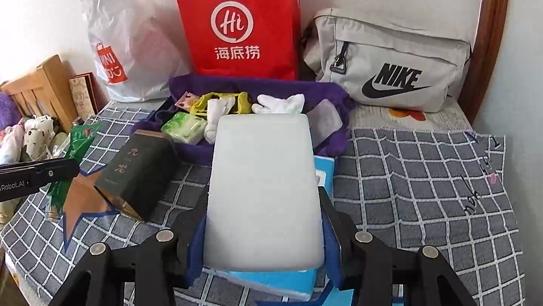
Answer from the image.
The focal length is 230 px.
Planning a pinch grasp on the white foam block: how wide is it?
2.0 inches
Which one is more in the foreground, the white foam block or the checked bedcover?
the white foam block
